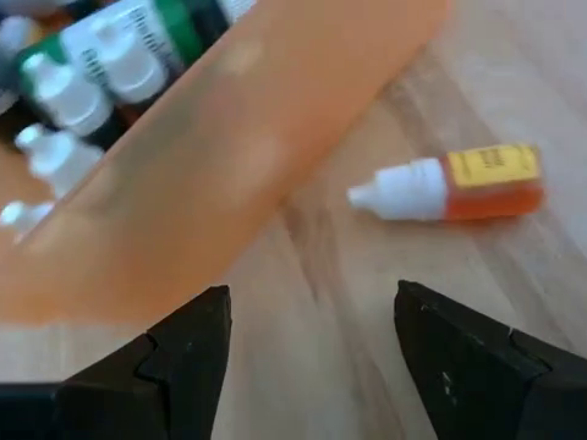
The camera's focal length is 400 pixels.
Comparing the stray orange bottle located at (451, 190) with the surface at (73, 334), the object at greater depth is the surface at (73, 334).
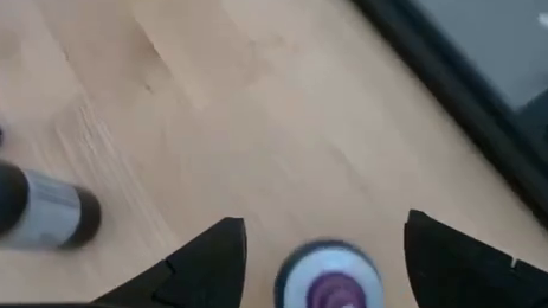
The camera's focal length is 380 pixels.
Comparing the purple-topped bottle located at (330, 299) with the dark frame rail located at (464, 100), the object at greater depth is the dark frame rail.
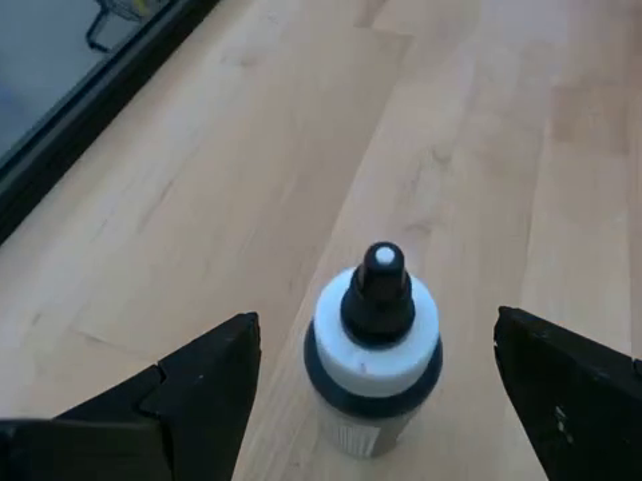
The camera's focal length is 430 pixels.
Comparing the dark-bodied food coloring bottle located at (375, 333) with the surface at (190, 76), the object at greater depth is the surface at (190, 76).
